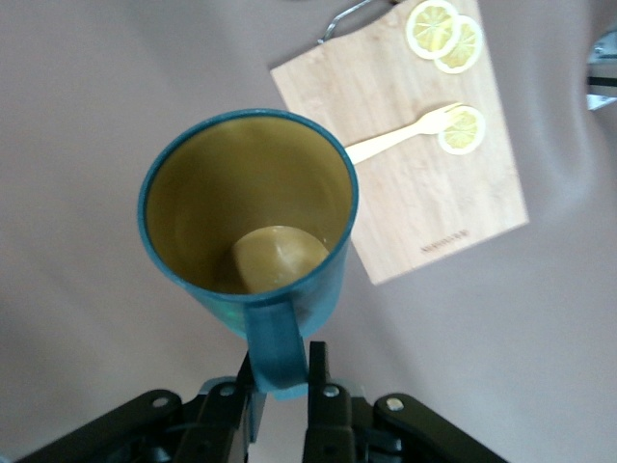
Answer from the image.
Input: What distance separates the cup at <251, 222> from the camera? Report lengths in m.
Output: Roughly 0.210 metres.
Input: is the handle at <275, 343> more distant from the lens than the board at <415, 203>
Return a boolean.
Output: False
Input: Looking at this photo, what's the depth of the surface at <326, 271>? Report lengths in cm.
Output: Roughly 12.7 centimetres.
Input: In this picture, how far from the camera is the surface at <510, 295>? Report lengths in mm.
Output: Roughly 601 millimetres.
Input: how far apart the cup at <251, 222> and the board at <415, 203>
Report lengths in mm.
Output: Roughly 351 millimetres.
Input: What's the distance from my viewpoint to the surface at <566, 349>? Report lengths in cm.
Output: Roughly 65.9 centimetres.
